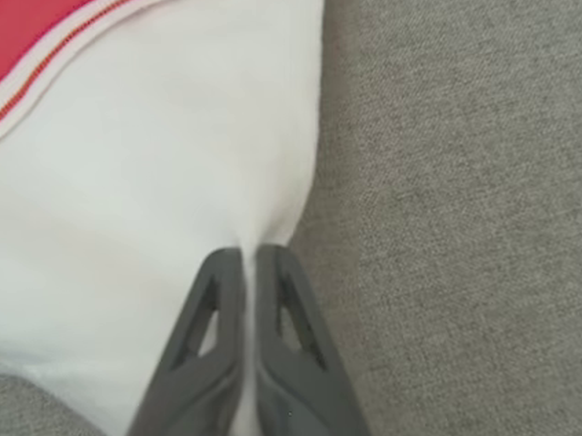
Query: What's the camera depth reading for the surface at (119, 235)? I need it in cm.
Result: About 14.3 centimetres
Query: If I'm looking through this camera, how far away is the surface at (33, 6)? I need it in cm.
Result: About 19.1 centimetres
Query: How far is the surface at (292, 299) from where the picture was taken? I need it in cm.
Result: About 9.7 centimetres
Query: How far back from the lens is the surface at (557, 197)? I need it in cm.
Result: About 15.8 centimetres
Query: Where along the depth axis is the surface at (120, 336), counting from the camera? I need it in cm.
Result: About 13.5 centimetres
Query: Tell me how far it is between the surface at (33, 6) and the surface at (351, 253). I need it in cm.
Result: About 11.5 centimetres
